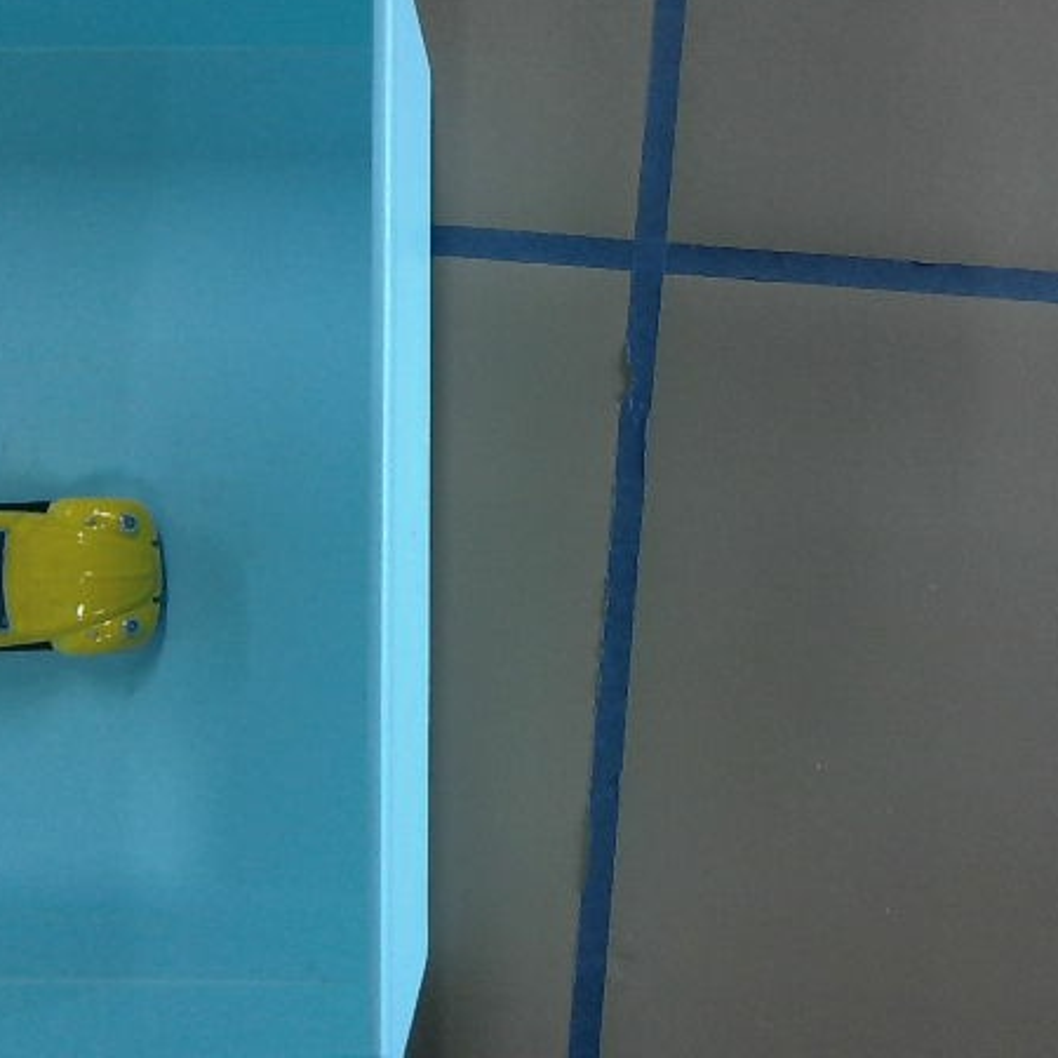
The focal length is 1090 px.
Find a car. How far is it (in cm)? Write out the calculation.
Position in the image: (17, 579)
Edges: (16, 507), (19, 651)
Size in pixels = √((19 - 16)² + (651 - 507)²) = 144 px
Actual size ≈ 4.3 cm
Distance from the camera = focal length · actual size / size in pixels = 1090 · 4.3 / 144 = 32.5 cm
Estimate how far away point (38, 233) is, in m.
0.355
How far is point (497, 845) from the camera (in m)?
0.354
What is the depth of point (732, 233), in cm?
35.7
